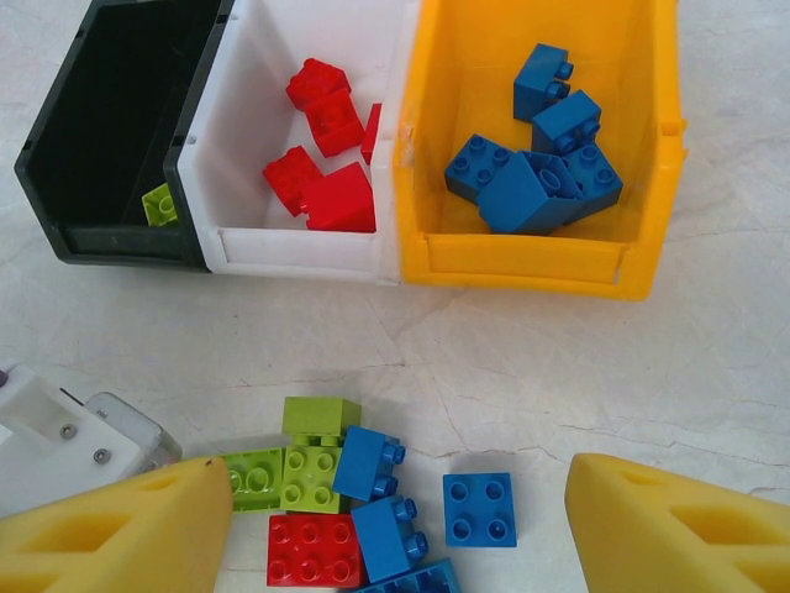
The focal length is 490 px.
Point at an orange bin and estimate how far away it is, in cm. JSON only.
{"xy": [517, 262], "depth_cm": 23.6}
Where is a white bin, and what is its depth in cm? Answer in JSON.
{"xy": [298, 253], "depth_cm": 26.9}
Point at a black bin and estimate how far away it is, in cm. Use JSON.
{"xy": [74, 242], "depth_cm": 31.8}
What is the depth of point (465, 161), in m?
0.277
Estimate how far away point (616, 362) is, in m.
0.245
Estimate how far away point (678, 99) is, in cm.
20.1
